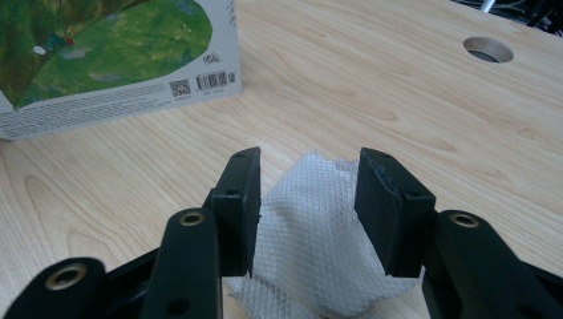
the towel at (x=308, y=219) z distance from camera: 140mm
the spot at (x=60, y=63) range from camera: 189mm
3D distance between the spot at (x=477, y=177) and the towel at (x=308, y=219): 143mm
the spot at (x=291, y=245) range from camera: 141mm
the spot at (x=101, y=77)/the spot at (x=60, y=243) closer to camera: The spot at (x=60, y=243)
measured depth of the spot at (x=71, y=241): 167mm
the spot at (x=60, y=63) → the spot at (x=60, y=243) length: 116mm
the spot at (x=20, y=36) observed depth: 173mm
